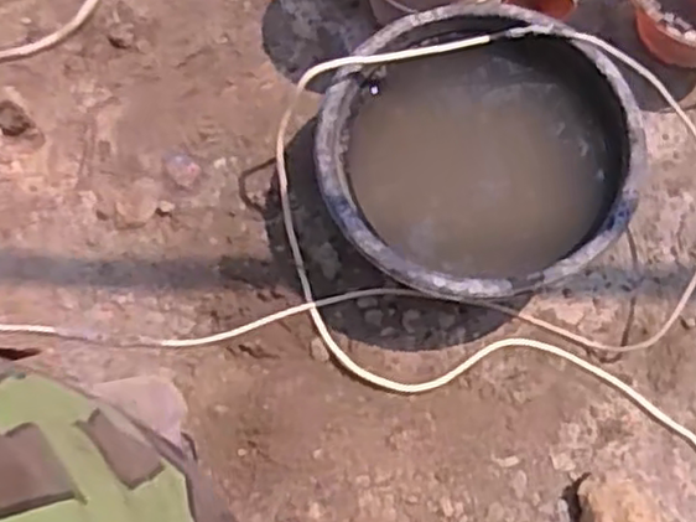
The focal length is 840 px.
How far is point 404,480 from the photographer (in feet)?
4.350

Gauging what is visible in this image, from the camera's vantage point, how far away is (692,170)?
144.8 centimetres

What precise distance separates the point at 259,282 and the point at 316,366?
17.8cm

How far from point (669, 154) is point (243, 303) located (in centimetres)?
79.9

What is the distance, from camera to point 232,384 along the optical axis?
4.638ft

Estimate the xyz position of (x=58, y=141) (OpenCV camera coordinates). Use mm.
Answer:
(-519, -224, 1622)

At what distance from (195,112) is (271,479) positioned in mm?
687

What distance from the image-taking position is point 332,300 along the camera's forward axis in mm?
1449

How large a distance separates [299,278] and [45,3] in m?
0.775

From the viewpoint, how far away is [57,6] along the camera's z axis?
169.7 centimetres

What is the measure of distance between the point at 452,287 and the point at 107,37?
2.959ft

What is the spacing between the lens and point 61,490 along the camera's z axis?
1.036 feet

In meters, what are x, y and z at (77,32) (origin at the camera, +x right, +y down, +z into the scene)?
(-0.522, -0.451, 1.704)

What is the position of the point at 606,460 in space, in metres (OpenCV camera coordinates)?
(0.413, 0.315, 1.339)

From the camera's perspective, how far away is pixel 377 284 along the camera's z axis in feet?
4.742

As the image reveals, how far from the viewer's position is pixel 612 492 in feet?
4.151

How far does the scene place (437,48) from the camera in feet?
4.425

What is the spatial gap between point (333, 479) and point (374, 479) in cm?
6.1
